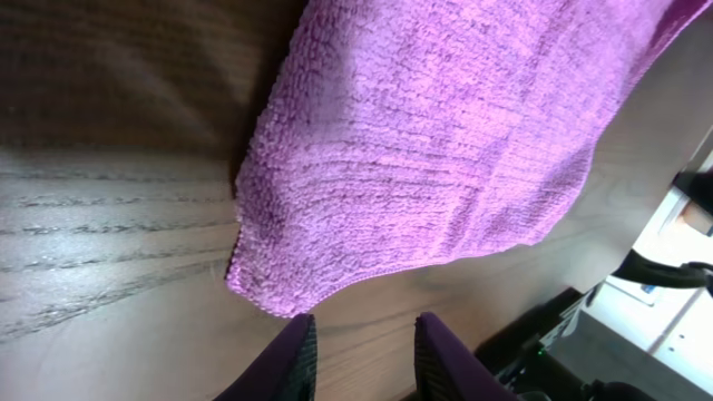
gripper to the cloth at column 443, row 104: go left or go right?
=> right
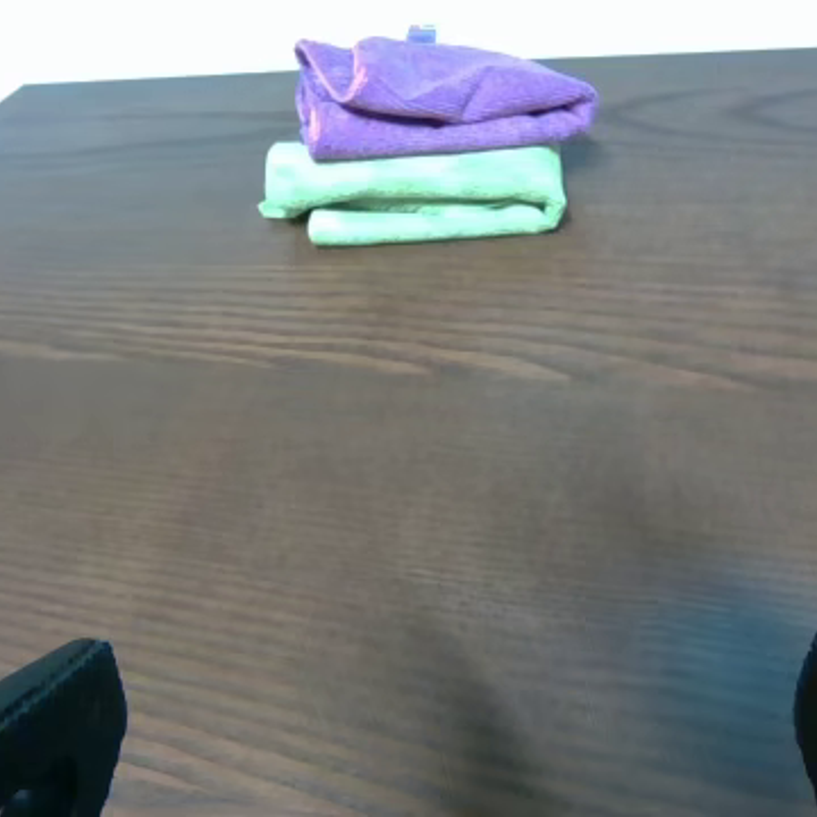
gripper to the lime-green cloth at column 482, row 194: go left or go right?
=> right
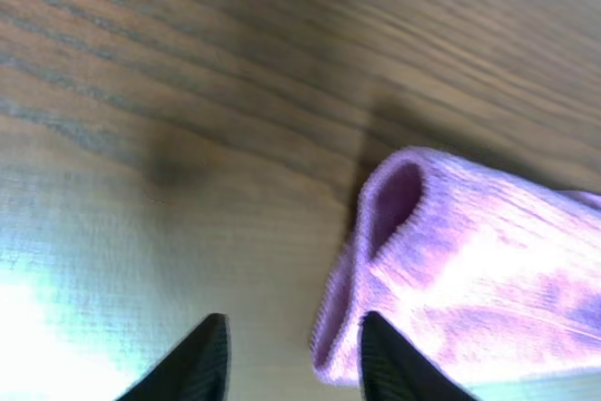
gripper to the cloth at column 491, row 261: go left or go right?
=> right
